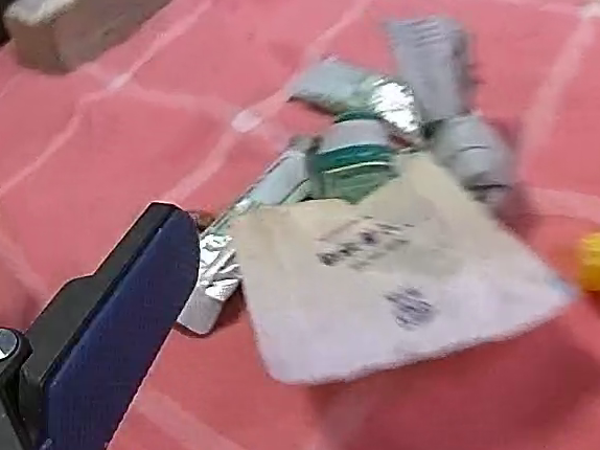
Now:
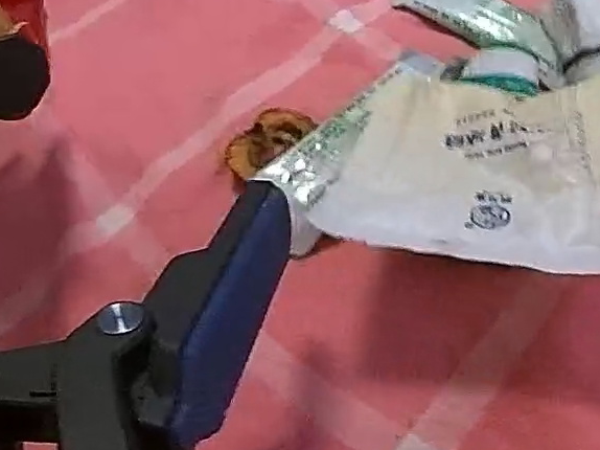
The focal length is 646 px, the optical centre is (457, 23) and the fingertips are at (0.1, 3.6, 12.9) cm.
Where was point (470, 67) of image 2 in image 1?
[325, 144]
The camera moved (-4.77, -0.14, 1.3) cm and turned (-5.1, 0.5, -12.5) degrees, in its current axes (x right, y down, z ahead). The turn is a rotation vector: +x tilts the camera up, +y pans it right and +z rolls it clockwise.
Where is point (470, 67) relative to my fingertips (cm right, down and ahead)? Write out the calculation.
In image 1: (325, 144)
Lens distortion: small
Corrected for the turn = (325, 144) rotated by (5.1, -0.5, 12.5) degrees = (304, 54)
Shift in x = 304 - 470 = -166 px
Pixels from centre = 304 - 457 = -153 px
Depth = (focal length · move right - pixels from centre · move ahead) / shift = (646 · (-4.77) - (-153) · 1.3) / (-166) = (-3081.42 - (-198.9)) / (-166) = -2882.52 / (-166) = 17.4 cm
Right of the camera = (x - centre x) · depth / focal length = (470 - 457) · 17.4 / 646 = 0.4 cm
Down from the camera = (y - centre y) · depth / focal length = (67 - 23) · 17.4 / 646 = 1.2 cm
From the fingertips = (right, down, depth) - fingertips = (0.4, 1.2, 17.4) - (0.1, 3.6, 12.9) = (0.3, -2.4, 4.5) cm
Between the fingers? no
